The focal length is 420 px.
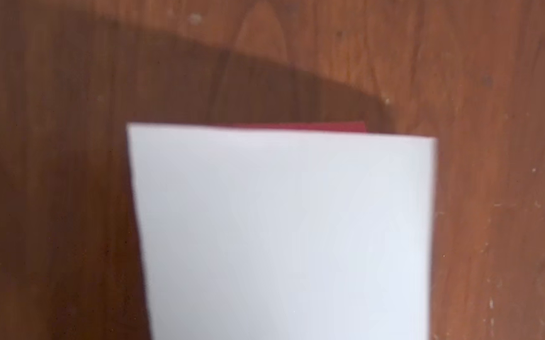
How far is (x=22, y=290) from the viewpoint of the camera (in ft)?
0.247

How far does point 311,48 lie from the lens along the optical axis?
11.4 cm

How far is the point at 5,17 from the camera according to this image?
0.078m

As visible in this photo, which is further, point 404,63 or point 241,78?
point 404,63

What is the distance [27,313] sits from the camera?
0.075m

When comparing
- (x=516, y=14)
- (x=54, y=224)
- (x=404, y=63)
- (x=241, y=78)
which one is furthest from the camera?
(x=516, y=14)

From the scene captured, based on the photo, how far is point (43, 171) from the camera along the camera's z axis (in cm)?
7.9

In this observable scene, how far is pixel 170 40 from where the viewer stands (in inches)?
3.68

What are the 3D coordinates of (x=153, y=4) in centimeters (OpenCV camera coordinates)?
(-2.3, -2.9, 9.2)

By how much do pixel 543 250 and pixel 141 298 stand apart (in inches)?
7.19

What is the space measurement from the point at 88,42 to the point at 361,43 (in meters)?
0.071

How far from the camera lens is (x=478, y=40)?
0.155 m

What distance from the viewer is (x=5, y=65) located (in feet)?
0.253

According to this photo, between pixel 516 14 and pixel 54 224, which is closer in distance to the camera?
pixel 54 224

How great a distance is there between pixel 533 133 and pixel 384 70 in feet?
0.299

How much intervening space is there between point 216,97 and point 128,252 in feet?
0.121

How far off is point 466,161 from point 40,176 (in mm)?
133

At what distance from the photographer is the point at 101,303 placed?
8.2cm

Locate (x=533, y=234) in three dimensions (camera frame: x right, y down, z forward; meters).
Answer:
(0.114, 0.027, 0.183)

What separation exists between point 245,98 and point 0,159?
0.051 metres

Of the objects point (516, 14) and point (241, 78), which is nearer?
point (241, 78)

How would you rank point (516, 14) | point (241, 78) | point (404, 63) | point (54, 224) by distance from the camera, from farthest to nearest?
1. point (516, 14)
2. point (404, 63)
3. point (241, 78)
4. point (54, 224)

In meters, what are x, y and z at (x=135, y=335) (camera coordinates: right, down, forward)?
(-0.029, 0.033, 0.086)
